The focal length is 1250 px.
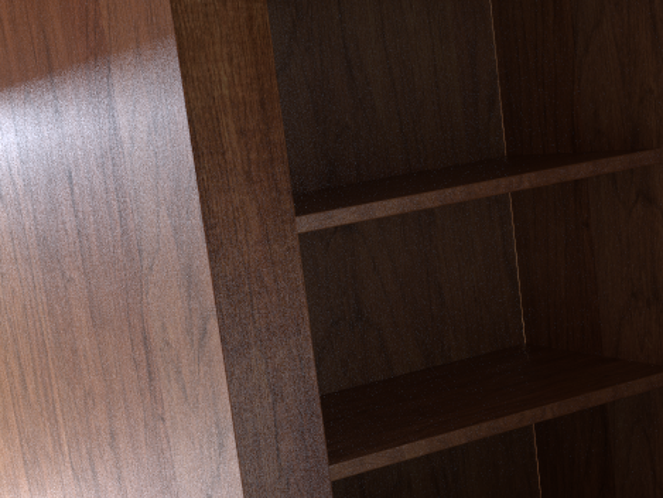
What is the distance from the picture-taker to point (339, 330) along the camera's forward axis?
2360 millimetres

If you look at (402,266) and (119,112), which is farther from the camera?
(402,266)

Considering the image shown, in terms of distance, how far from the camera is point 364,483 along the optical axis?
94.5 inches

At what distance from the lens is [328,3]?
2321 mm

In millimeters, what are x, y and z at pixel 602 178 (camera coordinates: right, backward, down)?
(480, -2299, -122)

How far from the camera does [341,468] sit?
6.19ft

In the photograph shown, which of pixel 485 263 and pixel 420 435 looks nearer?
pixel 420 435

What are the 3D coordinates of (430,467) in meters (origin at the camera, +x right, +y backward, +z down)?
(0.20, -2.48, 0.43)

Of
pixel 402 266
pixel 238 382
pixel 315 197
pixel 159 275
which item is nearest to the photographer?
pixel 238 382

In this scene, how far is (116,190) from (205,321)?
1.15 ft

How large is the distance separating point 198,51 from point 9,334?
1.35 meters

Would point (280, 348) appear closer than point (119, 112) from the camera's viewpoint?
Yes

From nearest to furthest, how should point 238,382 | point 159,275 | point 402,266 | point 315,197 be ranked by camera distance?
point 238,382 → point 159,275 → point 315,197 → point 402,266

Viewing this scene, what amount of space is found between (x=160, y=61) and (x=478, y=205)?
904 millimetres

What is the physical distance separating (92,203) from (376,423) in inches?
24.4

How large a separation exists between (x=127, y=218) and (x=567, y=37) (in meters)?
0.87

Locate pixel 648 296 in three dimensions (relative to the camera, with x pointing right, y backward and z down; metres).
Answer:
(0.55, -2.25, 0.09)

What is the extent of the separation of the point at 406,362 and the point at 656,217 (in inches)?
21.4

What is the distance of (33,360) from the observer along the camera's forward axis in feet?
8.93

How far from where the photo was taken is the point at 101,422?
7.75 feet

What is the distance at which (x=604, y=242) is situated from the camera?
91.4 inches

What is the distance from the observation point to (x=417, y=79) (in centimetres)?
242

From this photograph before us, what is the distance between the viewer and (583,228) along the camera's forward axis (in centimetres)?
237
